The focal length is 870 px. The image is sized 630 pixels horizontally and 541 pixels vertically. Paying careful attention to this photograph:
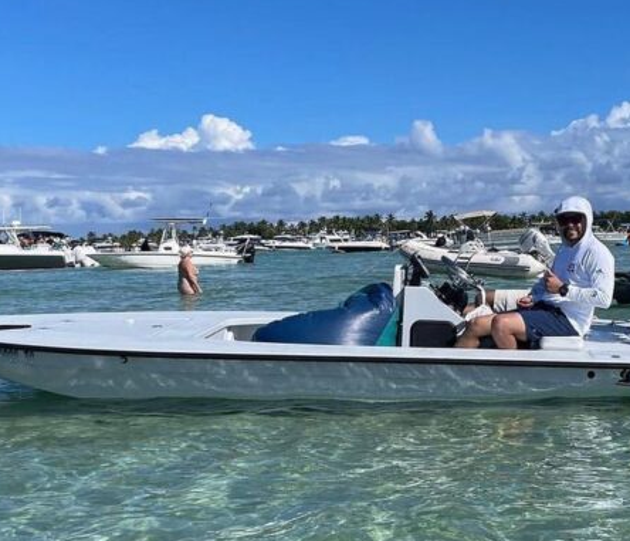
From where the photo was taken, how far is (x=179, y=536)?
17.6ft

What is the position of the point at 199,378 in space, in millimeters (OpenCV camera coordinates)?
(-1087, 1027, 8444)

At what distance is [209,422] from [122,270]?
45518mm

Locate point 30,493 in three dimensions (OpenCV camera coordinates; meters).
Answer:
(-1.97, 1.56, 6.31)

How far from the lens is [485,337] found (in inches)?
332

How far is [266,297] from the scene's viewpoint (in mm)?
28787

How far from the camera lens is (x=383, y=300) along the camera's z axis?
8.90m

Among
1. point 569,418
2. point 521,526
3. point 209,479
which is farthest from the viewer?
point 569,418

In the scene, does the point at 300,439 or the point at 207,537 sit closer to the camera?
the point at 207,537

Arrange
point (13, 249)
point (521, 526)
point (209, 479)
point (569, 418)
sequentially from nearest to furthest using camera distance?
1. point (521, 526)
2. point (209, 479)
3. point (569, 418)
4. point (13, 249)

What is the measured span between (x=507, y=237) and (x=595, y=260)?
168 ft

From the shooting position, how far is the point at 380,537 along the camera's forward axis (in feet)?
17.1

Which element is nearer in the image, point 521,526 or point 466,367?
point 521,526

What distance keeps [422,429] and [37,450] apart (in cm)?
324

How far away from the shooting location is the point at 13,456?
288 inches

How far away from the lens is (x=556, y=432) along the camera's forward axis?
7502mm

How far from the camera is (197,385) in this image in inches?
335

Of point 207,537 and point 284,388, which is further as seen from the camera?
point 284,388

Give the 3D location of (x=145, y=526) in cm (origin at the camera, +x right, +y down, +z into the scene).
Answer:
(-105, 159, 557)

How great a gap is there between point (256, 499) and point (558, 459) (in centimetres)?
240

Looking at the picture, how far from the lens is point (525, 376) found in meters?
8.16

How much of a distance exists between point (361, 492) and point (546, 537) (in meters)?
1.43

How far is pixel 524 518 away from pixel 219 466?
8.16 feet
